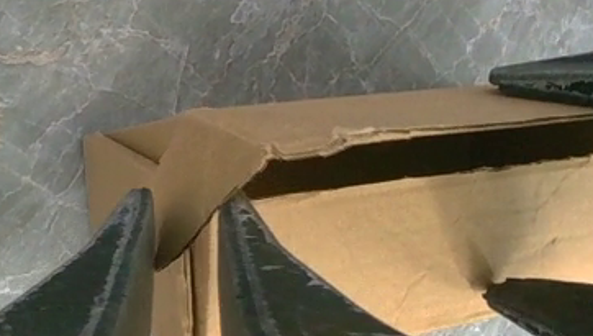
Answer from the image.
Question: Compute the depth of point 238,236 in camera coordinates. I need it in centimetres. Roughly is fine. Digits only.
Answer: 11

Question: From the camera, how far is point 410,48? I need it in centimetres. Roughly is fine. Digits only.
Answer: 32

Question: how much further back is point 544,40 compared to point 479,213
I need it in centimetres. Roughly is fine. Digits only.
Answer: 14

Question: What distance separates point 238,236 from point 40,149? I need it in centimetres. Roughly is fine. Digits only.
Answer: 15

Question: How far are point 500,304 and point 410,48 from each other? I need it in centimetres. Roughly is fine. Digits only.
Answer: 14

